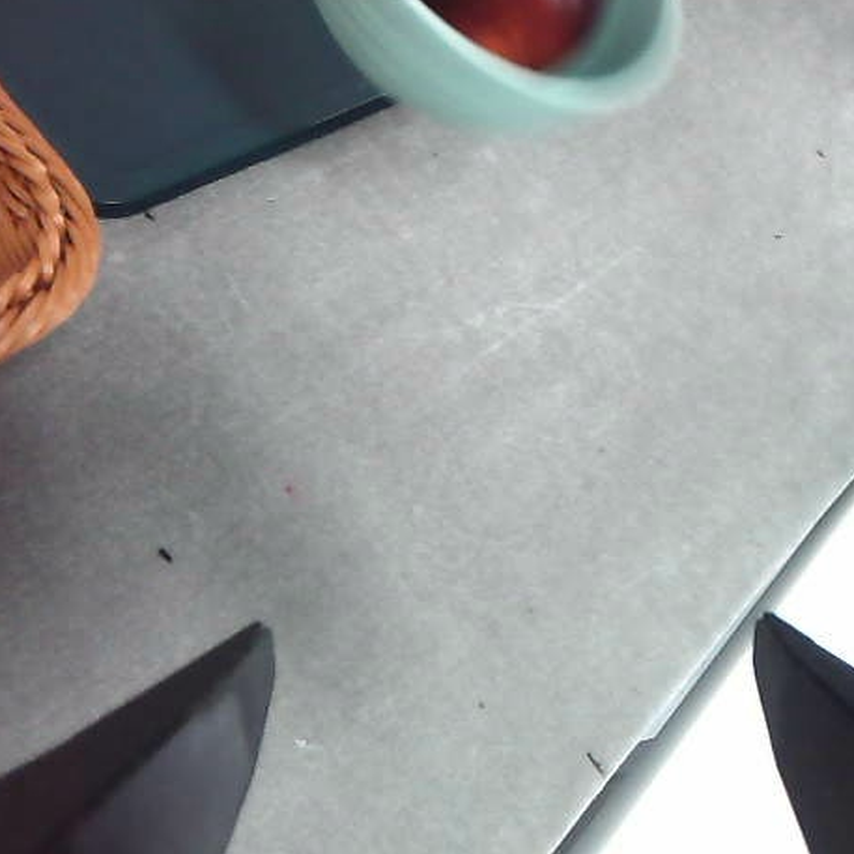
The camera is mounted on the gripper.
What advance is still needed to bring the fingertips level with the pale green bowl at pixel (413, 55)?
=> 5.0 in
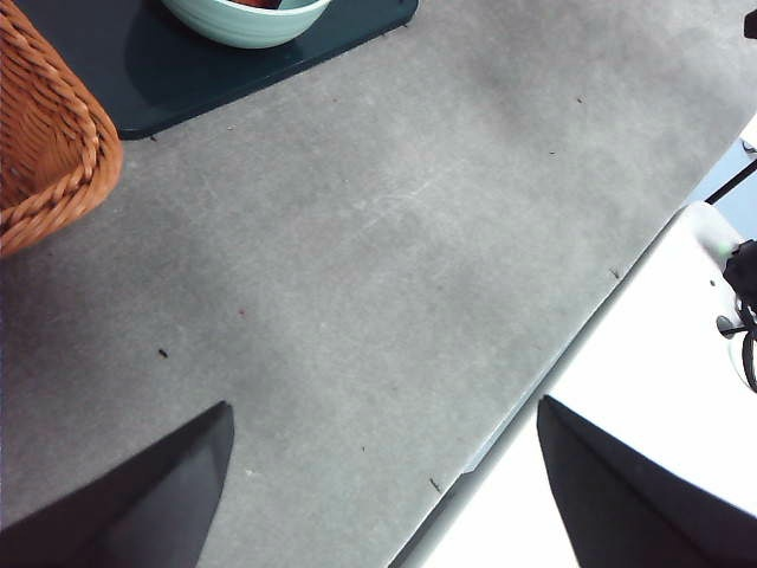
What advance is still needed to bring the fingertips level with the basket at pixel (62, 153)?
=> 5.2 in
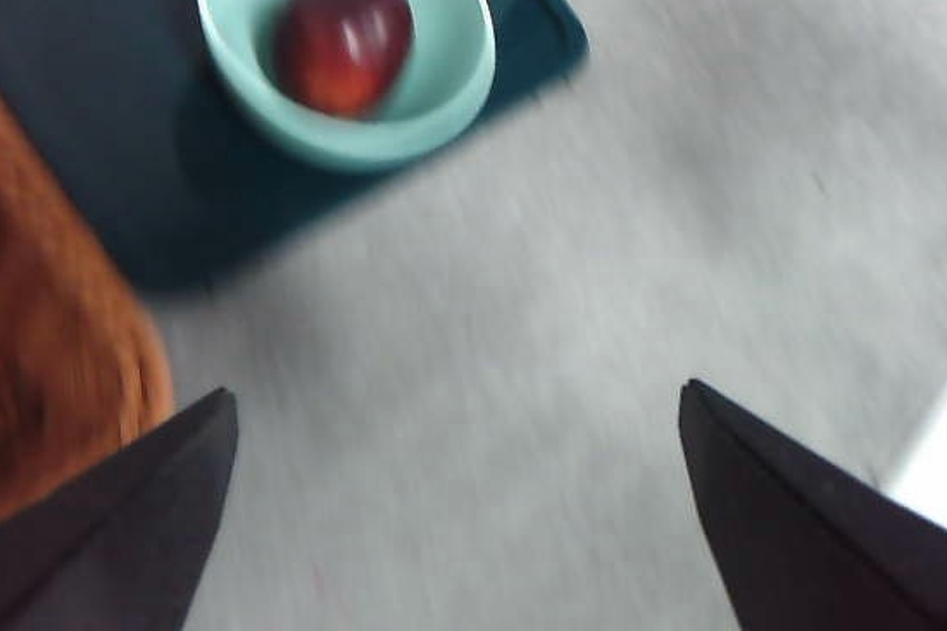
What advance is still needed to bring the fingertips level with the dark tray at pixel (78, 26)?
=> 9.1 in
